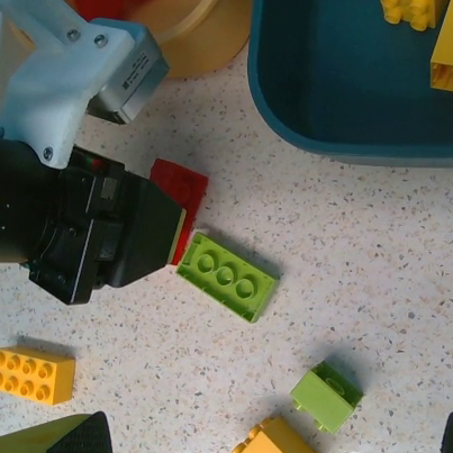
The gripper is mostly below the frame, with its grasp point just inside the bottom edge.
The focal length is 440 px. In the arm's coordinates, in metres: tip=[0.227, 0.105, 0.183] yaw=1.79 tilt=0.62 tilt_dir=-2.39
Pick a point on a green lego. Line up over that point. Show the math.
Green lego: pixel (227, 275)
Going straight down, the gripper lands at: (377, 349)
Error right in the image ≈ -0.092 m
Error up in the image ≈ 0.045 m
Image right, in the arm's axes = (cos(yaw), sin(yaw)) = (cos(1.79), sin(1.79)) = (-0.217, 0.976)
Image up, in the arm's axes = (-sin(yaw), cos(yaw)) = (-0.976, -0.217)
Move = error right × image right + error up × image up = -0.092 × (-0.217, 0.976) + 0.045 × (-0.976, -0.217) = (-0.024, -0.100) m
Target = tip + move = (0.227, 0.105) + (-0.024, -0.100) = (0.203, 0.005) m
Distance to move = √((-0.024)² + (-0.100)²) = 0.103 m
Lined up before moving (within 0.02 m)? 0.103 ≥ 0.02, so no
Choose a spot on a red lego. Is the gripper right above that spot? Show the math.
Red lego: pixel (182, 184)
Going straight down, the gripper lands at: (377, 349)
Error right in the image ≈ -0.118 m
Error up in the image ≈ 0.104 m
Image right, in the arm's axes = (cos(yaw), sin(yaw)) = (cos(1.79), sin(1.79)) = (-0.217, 0.976)
Image up, in the arm's axes = (-sin(yaw), cos(yaw)) = (-0.976, -0.217)
Move = error right × image right + error up × image up = -0.118 × (-0.217, 0.976) + 0.104 × (-0.976, -0.217) = (-0.076, -0.138) m
Target = tip + move = (0.227, 0.105) + (-0.076, -0.138) = (0.151, -0.033) m
Distance to move = √((-0.076)² + (-0.138)²) = 0.158 m
Lined up (within 0.02 m)? 0.158 ≥ 0.02, so no
